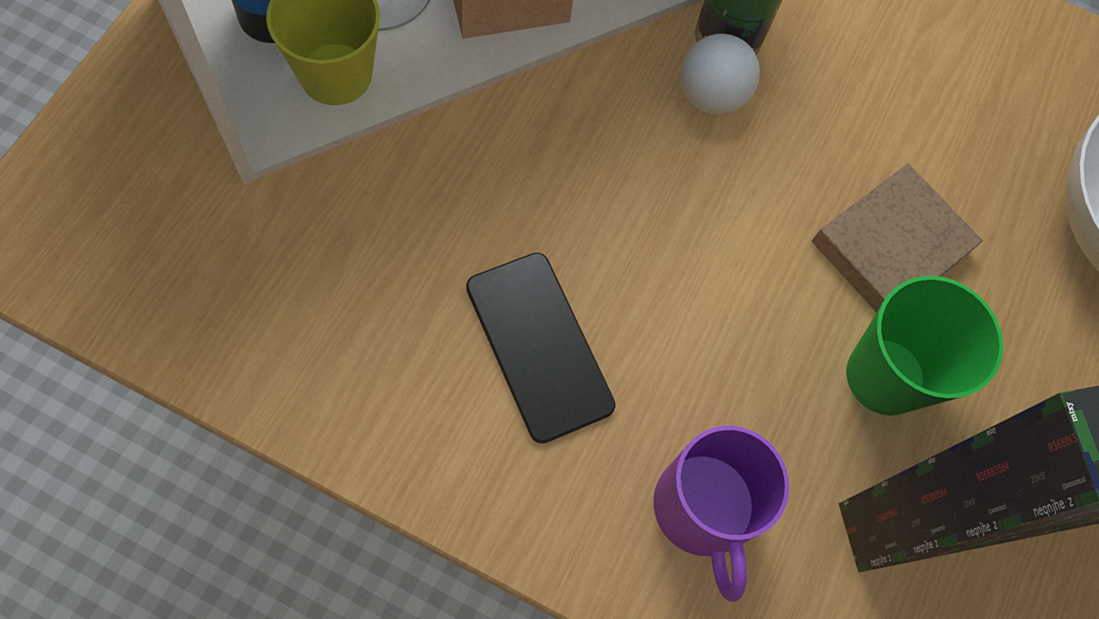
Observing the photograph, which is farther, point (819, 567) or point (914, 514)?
point (819, 567)

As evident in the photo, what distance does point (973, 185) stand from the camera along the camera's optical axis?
89.3cm

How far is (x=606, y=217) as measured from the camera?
855mm

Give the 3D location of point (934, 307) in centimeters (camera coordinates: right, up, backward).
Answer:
(29.1, 0.1, -77.5)

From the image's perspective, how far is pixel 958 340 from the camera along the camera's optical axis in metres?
0.78

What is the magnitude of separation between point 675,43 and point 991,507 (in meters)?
0.51

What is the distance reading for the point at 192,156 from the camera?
0.85 meters

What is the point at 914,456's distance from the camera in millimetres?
803

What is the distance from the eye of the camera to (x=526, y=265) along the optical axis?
82.6cm

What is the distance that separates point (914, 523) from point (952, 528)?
4.9 cm

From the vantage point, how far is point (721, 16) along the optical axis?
0.86m

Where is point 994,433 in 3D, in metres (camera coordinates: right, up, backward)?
(0.241, -0.067, -0.554)

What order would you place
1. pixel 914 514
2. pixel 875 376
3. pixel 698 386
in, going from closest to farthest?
pixel 914 514 < pixel 875 376 < pixel 698 386

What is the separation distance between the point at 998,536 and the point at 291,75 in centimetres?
64.6

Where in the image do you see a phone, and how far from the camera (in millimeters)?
[540, 347], 803 millimeters

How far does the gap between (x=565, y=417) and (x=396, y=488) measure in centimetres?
13.8

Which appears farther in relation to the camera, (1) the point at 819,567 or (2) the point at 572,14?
(2) the point at 572,14

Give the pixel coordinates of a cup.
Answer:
[327,41]

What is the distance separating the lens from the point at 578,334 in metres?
0.81
